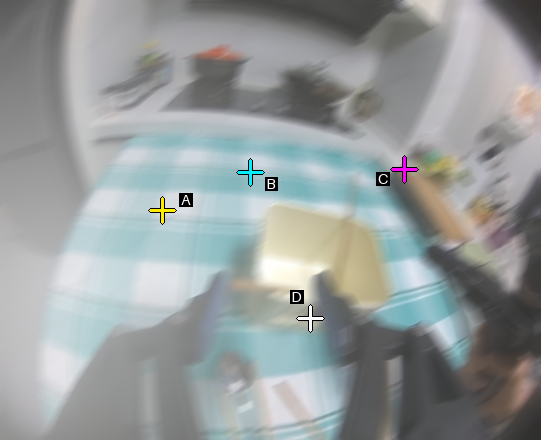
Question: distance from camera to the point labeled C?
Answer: 59.5 cm

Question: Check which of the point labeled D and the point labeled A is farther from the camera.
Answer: The point labeled A

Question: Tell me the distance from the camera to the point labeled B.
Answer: 49.7 cm

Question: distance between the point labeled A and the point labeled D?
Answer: 32.0 cm

